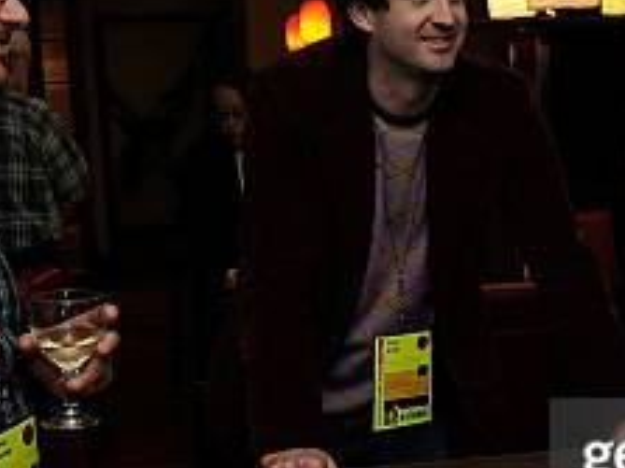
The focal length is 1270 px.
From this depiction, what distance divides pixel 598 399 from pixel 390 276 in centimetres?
41

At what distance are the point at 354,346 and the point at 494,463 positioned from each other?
1.98ft

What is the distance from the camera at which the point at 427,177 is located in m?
2.12

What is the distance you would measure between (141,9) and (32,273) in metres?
8.57

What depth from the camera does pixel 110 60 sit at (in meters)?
13.1

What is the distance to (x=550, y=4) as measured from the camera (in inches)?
172

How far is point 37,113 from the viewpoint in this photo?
225cm

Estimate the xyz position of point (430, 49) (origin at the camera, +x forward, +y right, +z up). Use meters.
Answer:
(2.00, 0.19, 0.29)

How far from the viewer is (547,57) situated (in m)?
8.33

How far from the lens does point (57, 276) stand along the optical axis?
4.29 meters

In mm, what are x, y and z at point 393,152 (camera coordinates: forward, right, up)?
(2148, 138, 136)

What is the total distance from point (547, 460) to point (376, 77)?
79cm

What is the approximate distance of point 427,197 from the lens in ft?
6.96

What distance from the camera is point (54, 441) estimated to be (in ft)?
11.9

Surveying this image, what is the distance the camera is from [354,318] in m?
2.18

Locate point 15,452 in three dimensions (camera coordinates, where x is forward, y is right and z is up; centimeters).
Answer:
(142, -33, -24)
